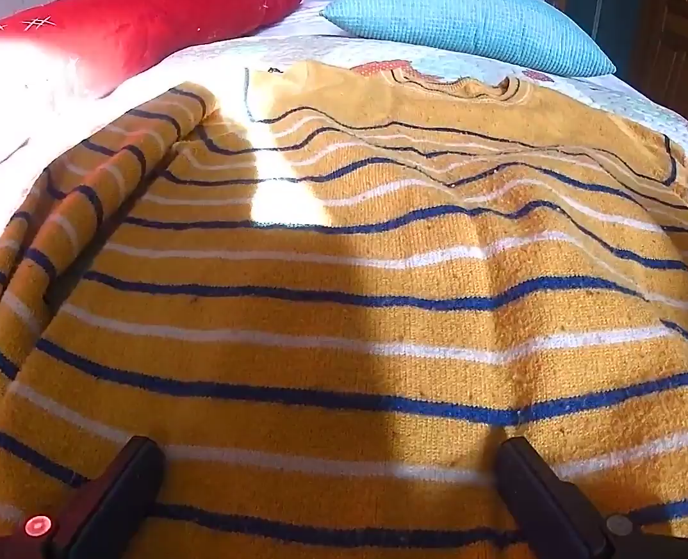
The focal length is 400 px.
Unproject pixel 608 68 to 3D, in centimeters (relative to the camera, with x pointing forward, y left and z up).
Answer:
(42.8, -39.3, 32.9)

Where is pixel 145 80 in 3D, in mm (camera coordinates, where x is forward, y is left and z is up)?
(394, 236, 251)

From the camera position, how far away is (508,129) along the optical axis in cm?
25.6

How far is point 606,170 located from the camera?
0.694 feet

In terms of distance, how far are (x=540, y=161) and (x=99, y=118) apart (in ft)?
1.279

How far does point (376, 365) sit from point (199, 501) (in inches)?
2.57

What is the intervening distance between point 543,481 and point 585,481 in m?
0.024

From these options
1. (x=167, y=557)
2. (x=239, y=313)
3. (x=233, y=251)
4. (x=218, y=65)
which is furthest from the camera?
(x=218, y=65)

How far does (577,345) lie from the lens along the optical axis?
4.26 inches

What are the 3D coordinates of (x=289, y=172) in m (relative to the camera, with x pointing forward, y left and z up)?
(0.204, 0.029, 0.057)

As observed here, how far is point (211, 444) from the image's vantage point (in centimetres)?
9.9

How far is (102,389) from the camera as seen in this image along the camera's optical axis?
0.351 ft

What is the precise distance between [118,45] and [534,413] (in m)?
0.555

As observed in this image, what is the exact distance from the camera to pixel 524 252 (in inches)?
5.24

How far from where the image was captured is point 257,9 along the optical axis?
649 millimetres

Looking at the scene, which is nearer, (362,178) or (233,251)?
(233,251)

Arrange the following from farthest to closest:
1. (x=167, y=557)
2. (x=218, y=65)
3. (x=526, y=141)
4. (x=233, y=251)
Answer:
1. (x=218, y=65)
2. (x=526, y=141)
3. (x=233, y=251)
4. (x=167, y=557)

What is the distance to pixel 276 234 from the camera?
0.163 meters

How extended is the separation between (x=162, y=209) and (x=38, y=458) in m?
0.133

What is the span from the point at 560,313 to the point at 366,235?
81 millimetres

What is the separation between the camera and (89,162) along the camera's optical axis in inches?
7.40

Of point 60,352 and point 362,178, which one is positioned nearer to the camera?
point 60,352

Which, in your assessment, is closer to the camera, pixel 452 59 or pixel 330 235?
pixel 330 235
